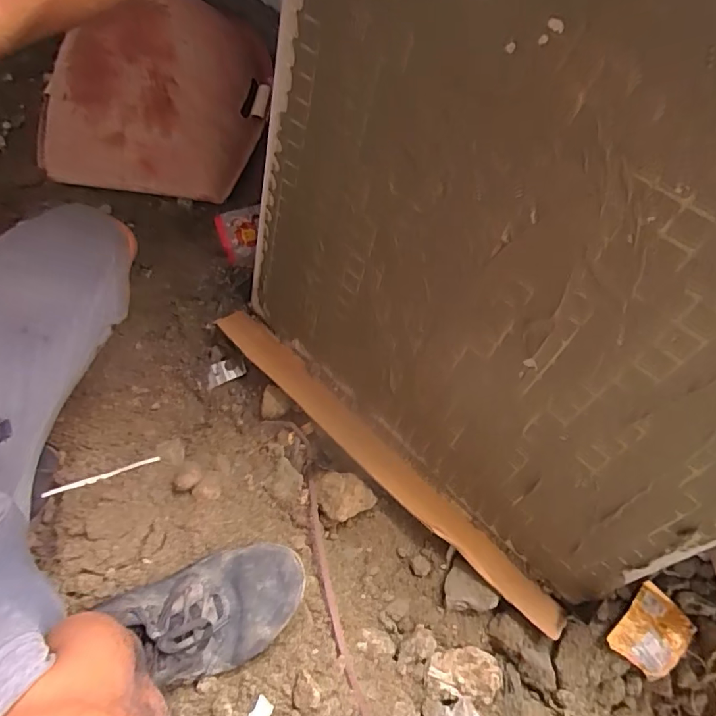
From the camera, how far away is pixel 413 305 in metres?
0.526

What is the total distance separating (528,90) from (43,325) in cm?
48.0

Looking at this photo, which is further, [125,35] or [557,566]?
[125,35]

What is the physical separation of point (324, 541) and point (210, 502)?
0.494 ft

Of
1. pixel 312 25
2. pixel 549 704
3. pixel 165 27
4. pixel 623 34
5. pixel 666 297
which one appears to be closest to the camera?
pixel 623 34

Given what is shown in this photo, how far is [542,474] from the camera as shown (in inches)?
20.07

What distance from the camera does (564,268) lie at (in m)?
0.385

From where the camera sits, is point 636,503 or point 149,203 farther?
point 149,203

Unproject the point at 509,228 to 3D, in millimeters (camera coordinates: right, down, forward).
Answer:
(130, -111, 403)

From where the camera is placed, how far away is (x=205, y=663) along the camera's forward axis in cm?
49.6

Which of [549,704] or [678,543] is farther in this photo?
[549,704]

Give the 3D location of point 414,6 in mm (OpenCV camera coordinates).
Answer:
(45, -278, 369)

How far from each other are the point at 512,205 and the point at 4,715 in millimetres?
424

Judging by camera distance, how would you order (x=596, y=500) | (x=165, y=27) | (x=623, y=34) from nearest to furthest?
1. (x=623, y=34)
2. (x=596, y=500)
3. (x=165, y=27)

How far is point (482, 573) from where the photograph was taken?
57.3 cm

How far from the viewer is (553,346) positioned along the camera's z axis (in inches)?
16.84

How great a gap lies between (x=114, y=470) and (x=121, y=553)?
0.123m

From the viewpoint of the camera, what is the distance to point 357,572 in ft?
1.989

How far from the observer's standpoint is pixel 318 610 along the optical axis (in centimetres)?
55.1

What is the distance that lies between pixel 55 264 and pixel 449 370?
43.0 centimetres

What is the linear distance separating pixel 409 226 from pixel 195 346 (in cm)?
41.6

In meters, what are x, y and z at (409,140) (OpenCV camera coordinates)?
(0.047, -0.198, 0.427)

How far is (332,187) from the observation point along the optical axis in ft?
1.697
